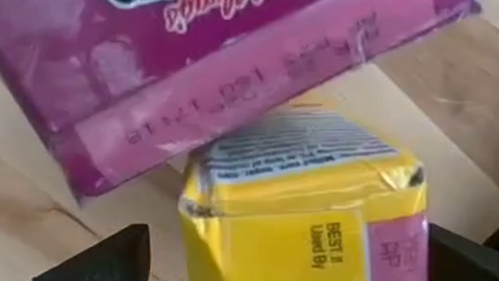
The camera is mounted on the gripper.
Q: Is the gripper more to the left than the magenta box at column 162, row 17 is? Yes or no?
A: no
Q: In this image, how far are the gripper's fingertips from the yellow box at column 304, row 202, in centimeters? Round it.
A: 4 centimeters
